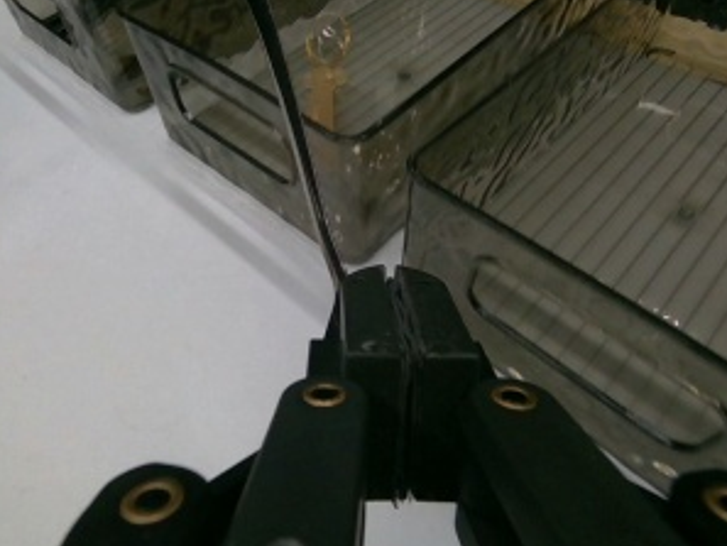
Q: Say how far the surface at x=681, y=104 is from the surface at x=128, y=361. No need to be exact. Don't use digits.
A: Thirty-two centimetres
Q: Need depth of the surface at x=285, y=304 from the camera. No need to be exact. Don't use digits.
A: Twenty-three centimetres
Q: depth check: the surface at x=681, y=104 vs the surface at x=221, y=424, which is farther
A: The surface at x=681, y=104
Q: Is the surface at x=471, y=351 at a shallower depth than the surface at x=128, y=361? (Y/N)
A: Y
